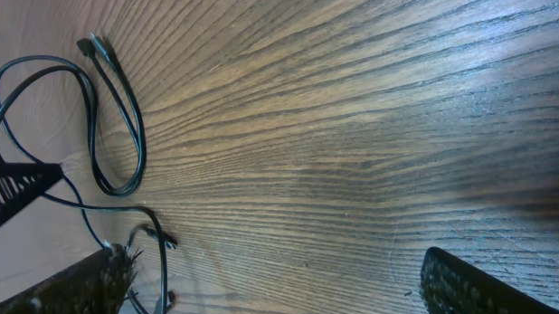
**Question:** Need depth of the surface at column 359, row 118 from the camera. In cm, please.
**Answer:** around 13.3 centimetres

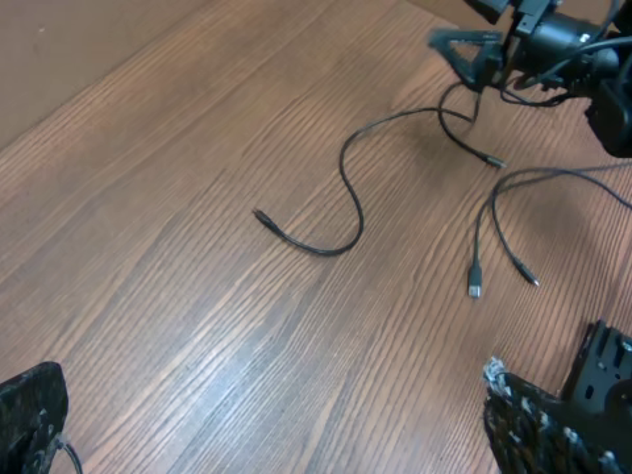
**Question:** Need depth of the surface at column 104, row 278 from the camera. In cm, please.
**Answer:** around 48.7 centimetres

